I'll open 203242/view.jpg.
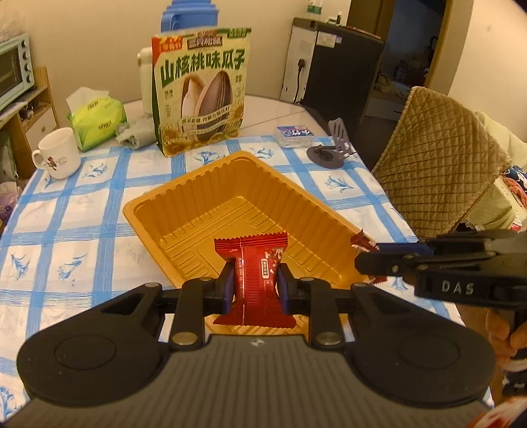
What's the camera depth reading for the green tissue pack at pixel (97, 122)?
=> Relative to the camera, the green tissue pack at pixel (97, 122) sits at a depth of 45.2 centimeters.
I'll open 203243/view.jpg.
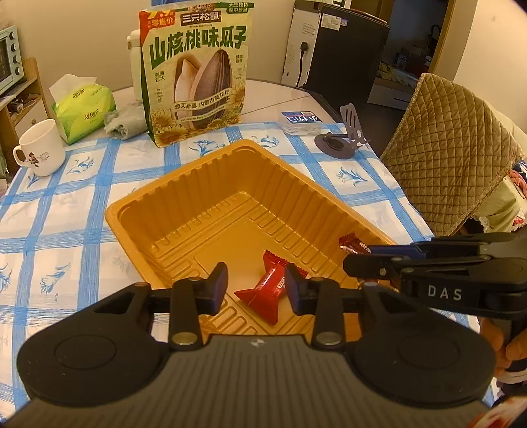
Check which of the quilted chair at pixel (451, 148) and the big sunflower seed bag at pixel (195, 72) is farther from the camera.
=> Measured from the camera, the farther of the quilted chair at pixel (451, 148) and the big sunflower seed bag at pixel (195, 72) is the quilted chair.
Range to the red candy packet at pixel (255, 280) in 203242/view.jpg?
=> In camera coordinates, the red candy packet at pixel (255, 280) in 203242/view.jpg has a depth of 13.6 centimeters.
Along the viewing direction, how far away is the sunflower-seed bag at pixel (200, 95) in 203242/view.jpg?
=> The distance between the lens and the sunflower-seed bag at pixel (200, 95) in 203242/view.jpg is 42.0 centimeters.
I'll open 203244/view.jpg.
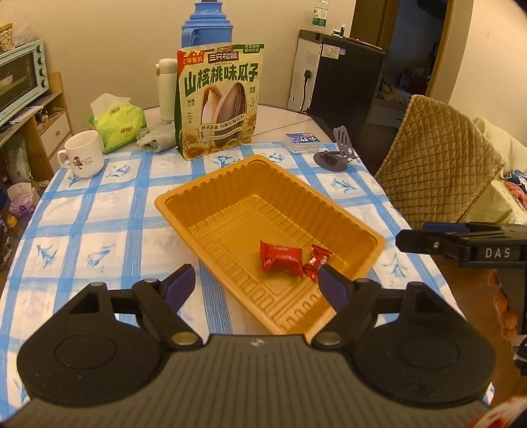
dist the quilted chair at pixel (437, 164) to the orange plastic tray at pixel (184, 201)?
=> From the quilted chair at pixel (437, 164) to the orange plastic tray at pixel (184, 201) it is 82.2 centimeters.
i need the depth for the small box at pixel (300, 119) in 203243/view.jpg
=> The small box at pixel (300, 119) in 203243/view.jpg lies at roughly 47.2 centimeters from the camera.
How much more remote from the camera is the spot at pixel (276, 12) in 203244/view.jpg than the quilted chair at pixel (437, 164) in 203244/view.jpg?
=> Seen from the camera, the spot at pixel (276, 12) in 203244/view.jpg lies further off than the quilted chair at pixel (437, 164) in 203244/view.jpg by about 19.0 centimeters.
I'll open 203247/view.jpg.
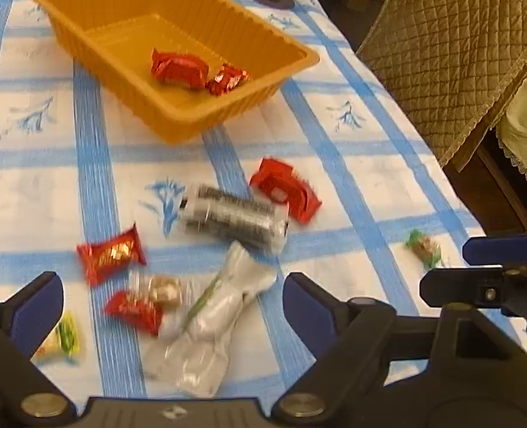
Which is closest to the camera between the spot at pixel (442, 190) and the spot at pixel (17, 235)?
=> From the camera's viewpoint, the closer of the spot at pixel (442, 190) and the spot at pixel (17, 235) is the spot at pixel (17, 235).
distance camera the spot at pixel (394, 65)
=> The camera sees the spot at pixel (394, 65) at a depth of 104.1 centimeters.
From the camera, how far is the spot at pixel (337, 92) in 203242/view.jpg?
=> The scene depth at the spot at pixel (337, 92) in 203242/view.jpg is 86.9 centimeters.
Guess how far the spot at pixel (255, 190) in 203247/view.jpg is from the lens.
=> The spot at pixel (255, 190) in 203247/view.jpg has a depth from the camera of 39.7 centimeters.
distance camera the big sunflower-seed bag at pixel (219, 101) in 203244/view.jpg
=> By my estimate, the big sunflower-seed bag at pixel (219, 101) in 203244/view.jpg is 47.7 centimeters from the camera.
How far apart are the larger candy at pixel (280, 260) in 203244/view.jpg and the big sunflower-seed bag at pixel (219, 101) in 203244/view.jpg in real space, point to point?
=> The straight-line distance between the larger candy at pixel (280, 260) in 203244/view.jpg and the big sunflower-seed bag at pixel (219, 101) in 203244/view.jpg is 34.6 centimeters.
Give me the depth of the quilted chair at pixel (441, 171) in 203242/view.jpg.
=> Looking through the camera, the quilted chair at pixel (441, 171) in 203242/view.jpg is about 63.6 centimeters away.
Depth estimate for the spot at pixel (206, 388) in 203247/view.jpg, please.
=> The distance between the camera and the spot at pixel (206, 388) in 203247/view.jpg comes out to 26.4 centimeters.
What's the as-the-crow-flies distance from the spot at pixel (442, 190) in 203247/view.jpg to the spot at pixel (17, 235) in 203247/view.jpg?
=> In the real scene, the spot at pixel (442, 190) in 203247/view.jpg and the spot at pixel (17, 235) in 203247/view.jpg are separated by 44.3 centimeters, point to point.
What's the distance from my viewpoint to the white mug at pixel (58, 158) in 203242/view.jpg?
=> The white mug at pixel (58, 158) in 203242/view.jpg lies at roughly 35.2 centimeters from the camera.
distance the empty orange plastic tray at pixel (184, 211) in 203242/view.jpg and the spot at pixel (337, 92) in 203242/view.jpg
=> distance from the empty orange plastic tray at pixel (184, 211) in 203242/view.jpg to the spot at pixel (337, 92) in 203242/view.jpg is roughly 82.1 centimeters
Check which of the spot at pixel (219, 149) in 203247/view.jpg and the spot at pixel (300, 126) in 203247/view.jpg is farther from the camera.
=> Measured from the camera, the farther of the spot at pixel (219, 149) in 203247/view.jpg and the spot at pixel (300, 126) in 203247/view.jpg is the spot at pixel (300, 126) in 203247/view.jpg.
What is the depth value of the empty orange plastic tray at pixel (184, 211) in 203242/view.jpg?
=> The camera is separated from the empty orange plastic tray at pixel (184, 211) in 203242/view.jpg by 34.3 centimeters.
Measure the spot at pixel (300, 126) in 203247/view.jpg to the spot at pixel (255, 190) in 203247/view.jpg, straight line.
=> The spot at pixel (255, 190) in 203247/view.jpg lies at a distance from the spot at pixel (300, 126) in 203247/view.jpg of about 12.4 centimeters.
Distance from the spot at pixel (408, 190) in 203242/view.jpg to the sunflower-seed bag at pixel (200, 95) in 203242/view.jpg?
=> The segment joining the sunflower-seed bag at pixel (200, 95) in 203242/view.jpg and the spot at pixel (408, 190) in 203242/view.jpg has a length of 76.4 centimeters.
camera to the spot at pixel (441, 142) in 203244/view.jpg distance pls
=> The camera is separated from the spot at pixel (441, 142) in 203244/view.jpg by 65.2 centimeters.
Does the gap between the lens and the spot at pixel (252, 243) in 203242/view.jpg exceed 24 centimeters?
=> no
